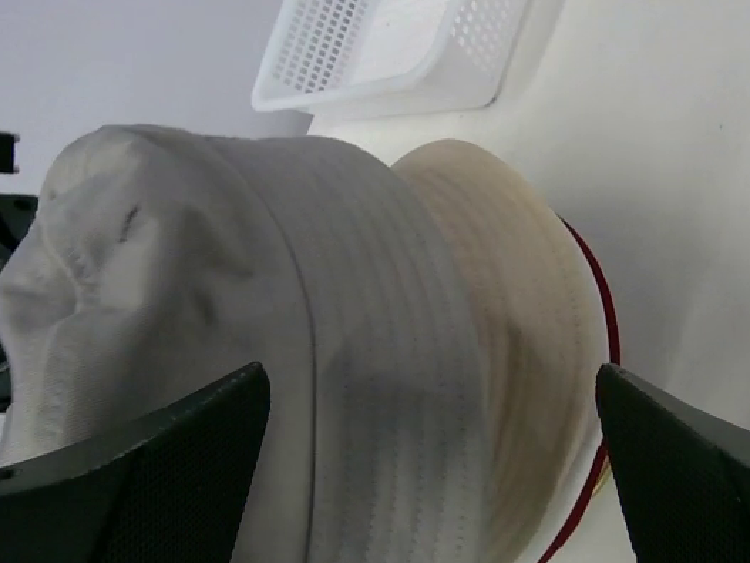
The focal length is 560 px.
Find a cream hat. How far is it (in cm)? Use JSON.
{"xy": [538, 295], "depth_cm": 21.7}
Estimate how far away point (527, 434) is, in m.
0.22
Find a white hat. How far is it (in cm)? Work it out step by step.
Location: (181, 258)
Edge pixels: (13, 385), (481, 385)
Span in pixels = 481 - 13 = 468 px
Actual span ~ 13.0 cm
Depth = focal length * actual span / span in pixels = 560 * 13.0 / 468 = 15.6 cm
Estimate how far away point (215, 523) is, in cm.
11.3
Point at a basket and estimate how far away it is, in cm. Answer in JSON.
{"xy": [373, 37], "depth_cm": 70.1}
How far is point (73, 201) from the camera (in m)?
0.17
